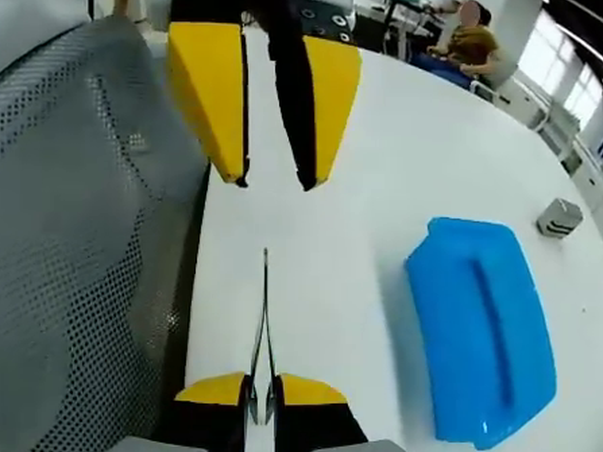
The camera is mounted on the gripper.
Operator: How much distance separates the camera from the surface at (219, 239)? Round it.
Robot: ~20 cm
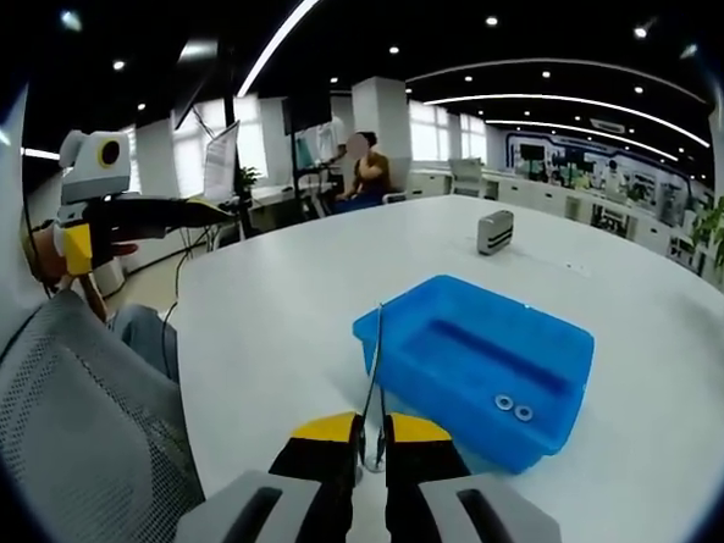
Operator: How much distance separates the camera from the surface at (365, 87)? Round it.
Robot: ~338 cm
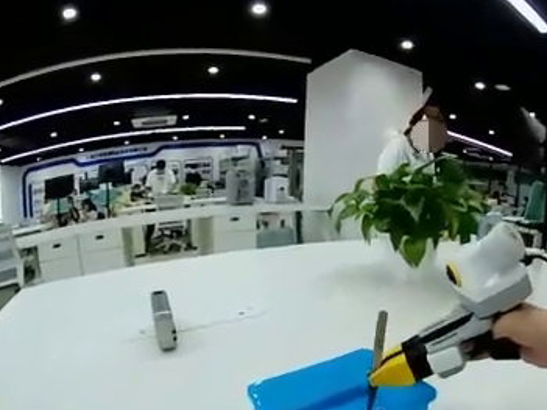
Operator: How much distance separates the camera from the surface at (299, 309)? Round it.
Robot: ~63 cm
